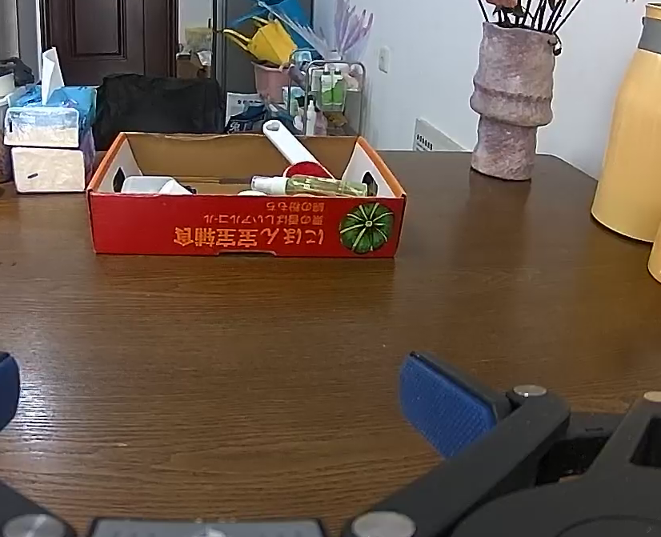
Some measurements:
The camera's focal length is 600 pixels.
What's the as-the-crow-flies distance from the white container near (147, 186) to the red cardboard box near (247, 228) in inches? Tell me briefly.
Roughly 5.0 inches in a straight line.

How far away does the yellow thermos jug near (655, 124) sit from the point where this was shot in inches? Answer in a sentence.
The depth is 27.2 inches.

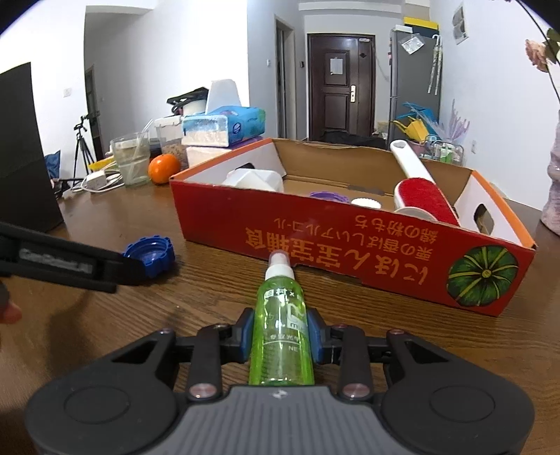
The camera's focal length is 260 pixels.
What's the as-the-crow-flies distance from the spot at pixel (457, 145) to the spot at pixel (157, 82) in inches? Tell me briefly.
Roughly 130.5 inches in a straight line.

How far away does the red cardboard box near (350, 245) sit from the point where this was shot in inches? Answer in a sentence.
The depth is 7.4 inches.

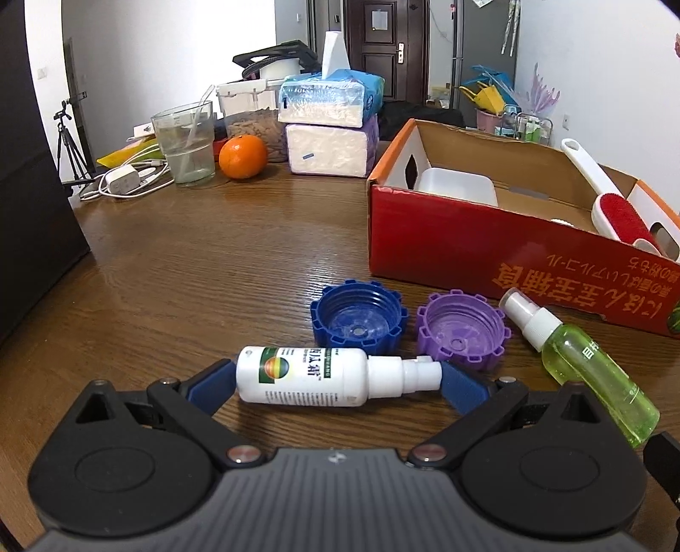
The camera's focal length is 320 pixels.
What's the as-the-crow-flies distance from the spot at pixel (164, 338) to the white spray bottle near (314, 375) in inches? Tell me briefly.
Roughly 4.6 inches in a straight line.

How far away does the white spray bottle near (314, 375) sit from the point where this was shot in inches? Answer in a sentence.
The depth is 5.3 inches.

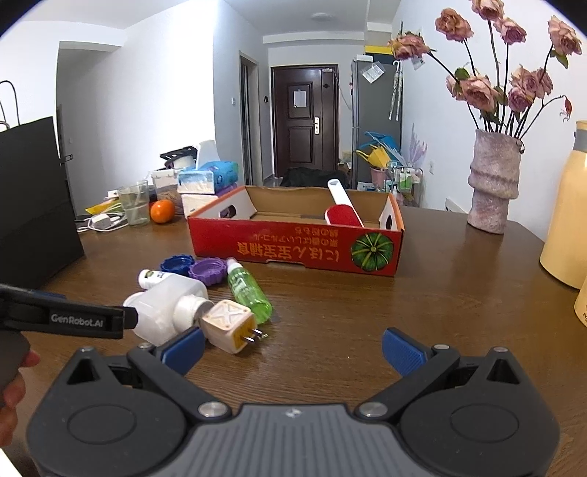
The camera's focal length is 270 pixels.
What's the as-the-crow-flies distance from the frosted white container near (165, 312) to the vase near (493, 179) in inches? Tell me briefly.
Roughly 26.0 inches in a straight line.

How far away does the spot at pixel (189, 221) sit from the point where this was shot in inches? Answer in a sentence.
The depth is 16.2 inches.

